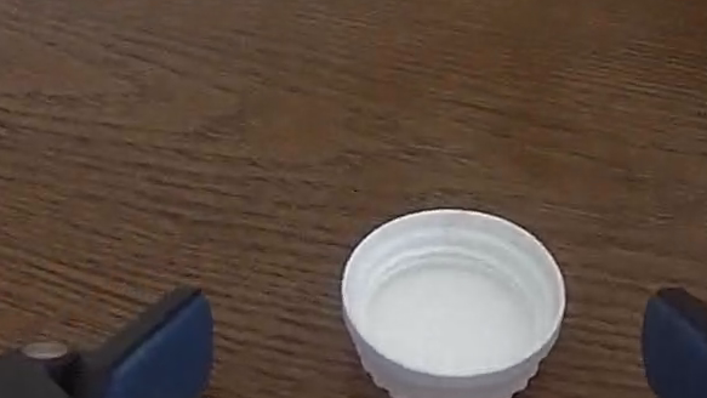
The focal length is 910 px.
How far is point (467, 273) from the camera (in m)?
0.169
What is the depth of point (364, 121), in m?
0.230
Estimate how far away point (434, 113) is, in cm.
23.4
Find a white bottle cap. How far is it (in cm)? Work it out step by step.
Position in the image: (454, 324)
Edge pixels: (342, 312), (565, 312)
Apparent span = 565 - 342 = 223 px
Actual span ≈ 4.1 cm
Distance = focal length · actual span / apparent span = 910 · 4.1 / 223 = 16.7 cm
